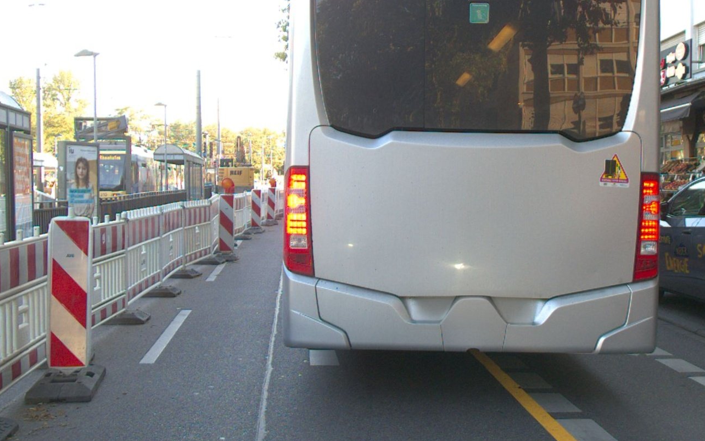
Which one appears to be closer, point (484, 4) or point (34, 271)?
point (484, 4)

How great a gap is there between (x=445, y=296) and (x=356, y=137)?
1221 mm

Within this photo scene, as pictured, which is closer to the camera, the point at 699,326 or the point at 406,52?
the point at 406,52

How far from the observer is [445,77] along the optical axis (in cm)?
567

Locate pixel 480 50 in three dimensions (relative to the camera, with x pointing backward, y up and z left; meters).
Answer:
(-5.68, 1.05, -0.83)

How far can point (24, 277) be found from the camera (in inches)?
246

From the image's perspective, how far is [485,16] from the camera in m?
5.63

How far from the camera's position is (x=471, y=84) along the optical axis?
563 cm

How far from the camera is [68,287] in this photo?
21.1 feet

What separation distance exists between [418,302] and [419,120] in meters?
1.12

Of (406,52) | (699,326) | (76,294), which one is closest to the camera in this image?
(406,52)

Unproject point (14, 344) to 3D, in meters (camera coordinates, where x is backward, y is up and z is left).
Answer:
(-6.03, -0.78, 2.25)

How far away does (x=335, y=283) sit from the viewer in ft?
18.8

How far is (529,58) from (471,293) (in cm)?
149

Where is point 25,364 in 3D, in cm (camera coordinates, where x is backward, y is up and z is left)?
(-608, -92, 219)

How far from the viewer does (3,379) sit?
574cm

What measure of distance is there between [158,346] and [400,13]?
398cm

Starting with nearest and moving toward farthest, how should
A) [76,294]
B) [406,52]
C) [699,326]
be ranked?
[406,52]
[76,294]
[699,326]

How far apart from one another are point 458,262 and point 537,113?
1041 mm

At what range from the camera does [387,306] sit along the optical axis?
5735 mm

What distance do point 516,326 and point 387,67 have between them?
179 cm

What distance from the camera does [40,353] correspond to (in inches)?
257
